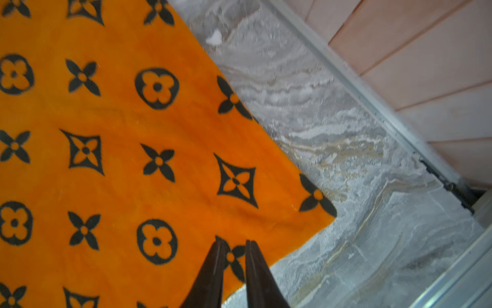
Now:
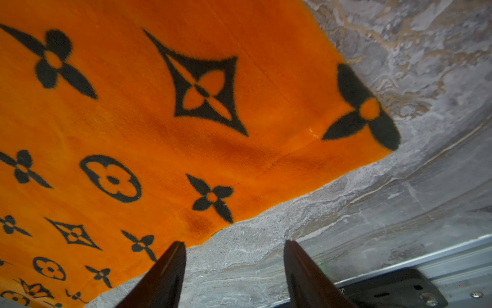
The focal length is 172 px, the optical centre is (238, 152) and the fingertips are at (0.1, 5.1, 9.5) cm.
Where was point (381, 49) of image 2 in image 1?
[316, 169]
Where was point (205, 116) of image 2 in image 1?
[234, 195]
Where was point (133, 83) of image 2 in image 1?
[199, 175]
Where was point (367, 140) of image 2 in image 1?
[321, 211]
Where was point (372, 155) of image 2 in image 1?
[326, 220]
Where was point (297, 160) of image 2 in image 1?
[287, 225]
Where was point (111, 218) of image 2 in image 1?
[134, 285]
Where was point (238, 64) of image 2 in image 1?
[256, 170]
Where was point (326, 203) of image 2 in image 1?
[311, 263]
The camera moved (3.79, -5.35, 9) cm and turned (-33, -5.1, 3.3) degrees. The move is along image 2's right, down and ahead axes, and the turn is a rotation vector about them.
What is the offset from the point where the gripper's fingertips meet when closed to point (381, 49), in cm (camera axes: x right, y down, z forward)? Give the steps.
Match in image 1: (316, 169)
Lens distortion: small
Corrected for the turn = (316, 169) rotated by (33, 5.1, -3.3) degrees = (345, 55)
Shift in x = 345 - 381 = -36 px
Pixels from centre = 345 - 238 = 107 px
Depth = (focal length × move right - pixels from centre × move ahead) / shift = (172 × 3.79 - 107 × 9) / (-36) = (651.88 - 963) / (-36) = -311.12 / (-36) = 8.6 cm
Right of the camera ≈ 7.2 cm
Down from the camera ≈ -4.8 cm
Offset = (right, down, depth) - fingertips = (7.2, -4.8, 8.6) - (0.1, 5.1, 9.5) = (7.1, -9.9, -0.9) cm
Between the fingers? no
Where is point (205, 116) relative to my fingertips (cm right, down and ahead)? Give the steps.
Match in image 1: (234, 195)
Lens distortion: small
Corrected for the turn = (234, 195) rotated by (33, 5.1, -3.3) degrees = (249, 93)
Shift in x = 249 - 205 = 44 px
Pixels from centre = 249 - 238 = 11 px
Depth = (focal length × move right - pixels from centre × move ahead) / shift = (172 × 3.79 - 11 × 9) / 44 = (651.88 - 99) / 44 = 552.88 / 44 = 12.6 cm
Right of the camera ≈ -2.4 cm
Down from the camera ≈ -2.4 cm
Offset = (right, down, depth) - fingertips = (-2.4, -2.4, 12.6) - (0.1, 5.1, 9.5) = (-2.5, -7.5, 3.1) cm
Between the fingers? no
